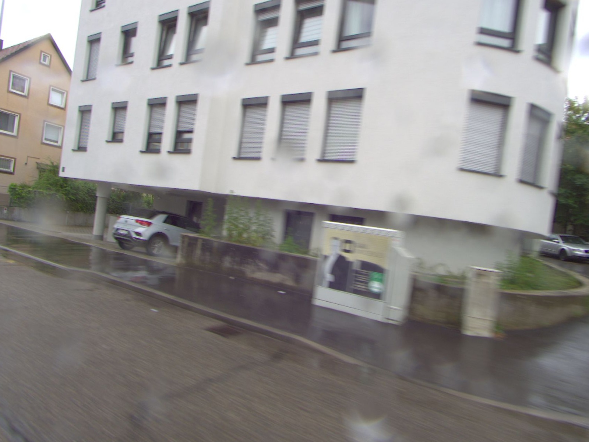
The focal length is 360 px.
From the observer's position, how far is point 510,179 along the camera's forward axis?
836cm

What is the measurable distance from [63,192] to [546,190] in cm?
2420

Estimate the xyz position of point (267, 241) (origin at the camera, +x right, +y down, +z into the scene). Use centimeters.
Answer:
(-70, 53, 949)

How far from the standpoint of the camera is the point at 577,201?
20938mm

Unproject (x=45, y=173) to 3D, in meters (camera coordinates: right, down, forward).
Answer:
(-15.57, -2.83, 23.24)

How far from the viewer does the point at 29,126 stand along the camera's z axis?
26426mm

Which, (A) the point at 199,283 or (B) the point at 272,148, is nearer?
(A) the point at 199,283

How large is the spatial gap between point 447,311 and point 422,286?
0.58 metres

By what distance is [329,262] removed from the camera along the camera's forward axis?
684 cm

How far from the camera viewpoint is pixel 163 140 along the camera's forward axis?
12.2 meters

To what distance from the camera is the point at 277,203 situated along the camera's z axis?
11.0 meters

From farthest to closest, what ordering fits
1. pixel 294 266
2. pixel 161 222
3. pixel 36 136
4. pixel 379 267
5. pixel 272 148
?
pixel 36 136
pixel 161 222
pixel 272 148
pixel 294 266
pixel 379 267

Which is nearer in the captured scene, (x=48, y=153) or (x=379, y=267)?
(x=379, y=267)

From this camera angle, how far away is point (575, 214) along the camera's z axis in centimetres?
2120

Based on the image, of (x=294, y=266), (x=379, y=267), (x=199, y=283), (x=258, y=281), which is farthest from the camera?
(x=199, y=283)

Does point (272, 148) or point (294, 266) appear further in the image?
point (272, 148)

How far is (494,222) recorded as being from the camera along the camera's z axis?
27.2 ft

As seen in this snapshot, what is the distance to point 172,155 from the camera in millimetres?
11906

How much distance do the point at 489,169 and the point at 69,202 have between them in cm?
2340

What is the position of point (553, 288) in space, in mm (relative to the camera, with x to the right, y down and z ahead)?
(4877, 1223, 6693)

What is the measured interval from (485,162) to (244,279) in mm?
6243

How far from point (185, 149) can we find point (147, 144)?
6.85 feet

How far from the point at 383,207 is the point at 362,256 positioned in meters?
2.45
